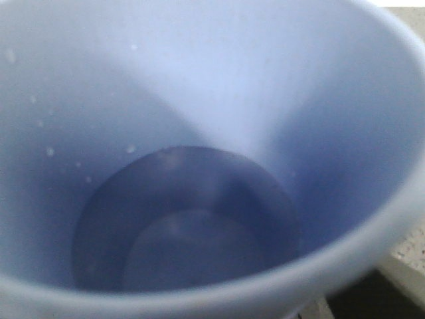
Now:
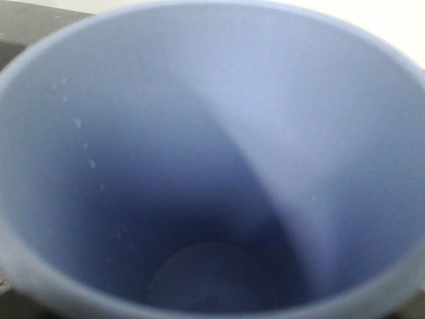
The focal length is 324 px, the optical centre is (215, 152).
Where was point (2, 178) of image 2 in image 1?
out of view
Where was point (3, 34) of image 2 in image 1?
out of view
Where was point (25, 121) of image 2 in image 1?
out of view
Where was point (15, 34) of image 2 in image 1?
out of view
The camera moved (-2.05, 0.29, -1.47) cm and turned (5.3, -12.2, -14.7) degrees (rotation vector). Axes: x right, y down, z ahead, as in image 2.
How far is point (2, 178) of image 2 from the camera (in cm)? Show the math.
Same point in image 1: out of view, so can't triangulate
Estimated depth ≈ 6.9 cm
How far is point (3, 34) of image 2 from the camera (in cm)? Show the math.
Same point in image 1: out of view, so can't triangulate
Estimated depth ≈ 34.5 cm
